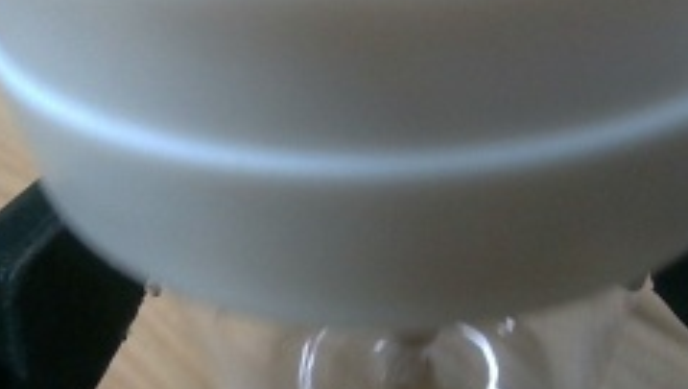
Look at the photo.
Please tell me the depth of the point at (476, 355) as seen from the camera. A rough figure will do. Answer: 6 in.
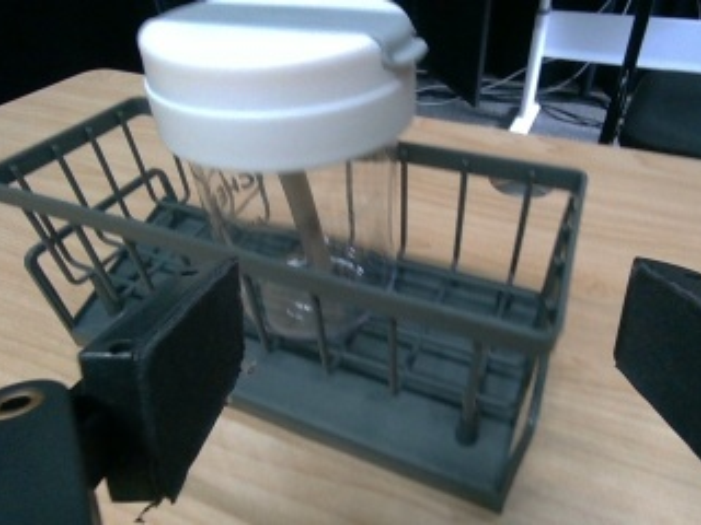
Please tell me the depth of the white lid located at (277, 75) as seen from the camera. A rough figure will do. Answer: 5 in.
